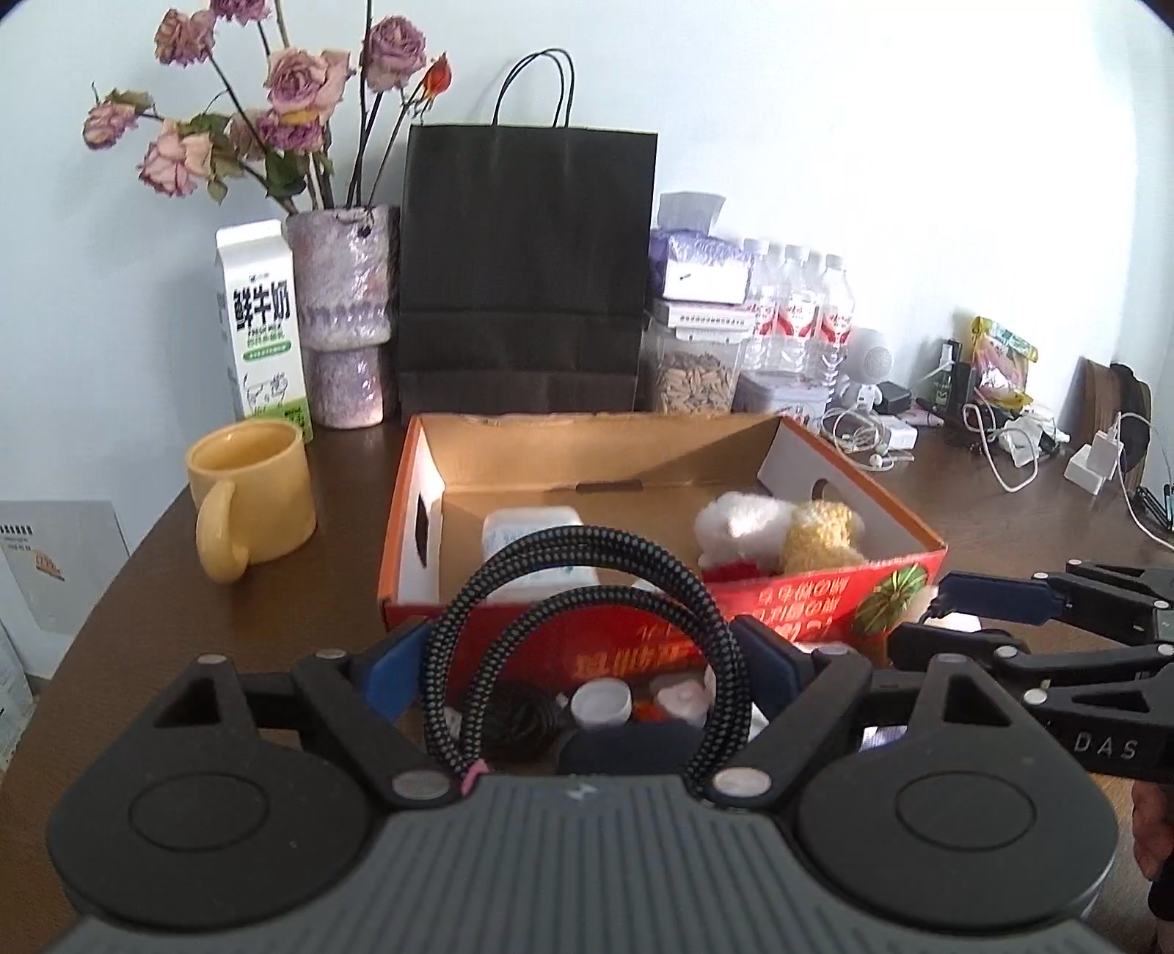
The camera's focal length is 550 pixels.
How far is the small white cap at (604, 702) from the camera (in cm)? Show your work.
Actual span: about 3.1 cm
Edges: (570, 707), (632, 699)
Span in pixels = sqrt((632 - 570)^2 + (707 - 699)^2) = 63 px
Distance = focal length * actual span / span in pixels = 550 * 3.1 / 63 = 27.1 cm
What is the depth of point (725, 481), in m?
0.50
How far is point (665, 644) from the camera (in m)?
0.27
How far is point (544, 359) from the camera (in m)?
0.56
